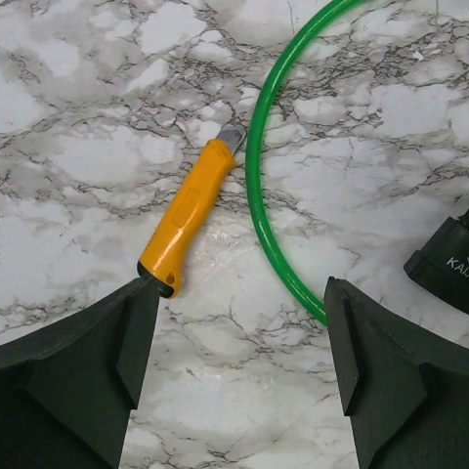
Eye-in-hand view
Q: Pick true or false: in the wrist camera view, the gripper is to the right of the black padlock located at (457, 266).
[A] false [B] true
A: [A] false
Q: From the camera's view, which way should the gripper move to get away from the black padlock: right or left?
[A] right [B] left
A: [B] left
